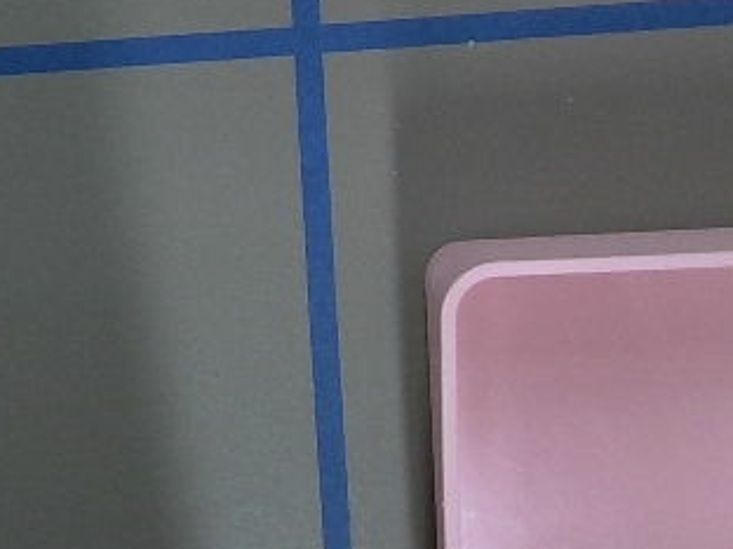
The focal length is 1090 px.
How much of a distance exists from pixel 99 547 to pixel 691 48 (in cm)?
27.8

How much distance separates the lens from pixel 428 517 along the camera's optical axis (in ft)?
1.346

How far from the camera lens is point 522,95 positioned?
38.7 cm

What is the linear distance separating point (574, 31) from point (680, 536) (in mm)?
185

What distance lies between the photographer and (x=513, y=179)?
39.2cm

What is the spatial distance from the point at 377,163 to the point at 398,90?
0.027 meters

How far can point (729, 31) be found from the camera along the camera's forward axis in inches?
15.31

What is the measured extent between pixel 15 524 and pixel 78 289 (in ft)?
0.298

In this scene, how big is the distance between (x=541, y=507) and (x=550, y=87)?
151 millimetres

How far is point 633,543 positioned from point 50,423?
0.214 m

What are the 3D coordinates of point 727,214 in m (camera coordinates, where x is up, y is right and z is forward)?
(0.022, 0.126, 0.399)

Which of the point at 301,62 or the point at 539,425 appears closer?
the point at 301,62

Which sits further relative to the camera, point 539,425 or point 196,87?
point 539,425

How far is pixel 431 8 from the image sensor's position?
38.0 centimetres

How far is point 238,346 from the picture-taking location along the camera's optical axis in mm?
394

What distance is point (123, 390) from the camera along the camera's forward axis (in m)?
0.394

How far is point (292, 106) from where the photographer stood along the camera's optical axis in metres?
0.382

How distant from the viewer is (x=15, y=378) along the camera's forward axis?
390 millimetres

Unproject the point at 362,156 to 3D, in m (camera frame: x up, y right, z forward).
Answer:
(0.042, -0.001, 0.386)

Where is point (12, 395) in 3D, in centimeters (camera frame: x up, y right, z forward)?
(-4.5, -12.9, 39.1)
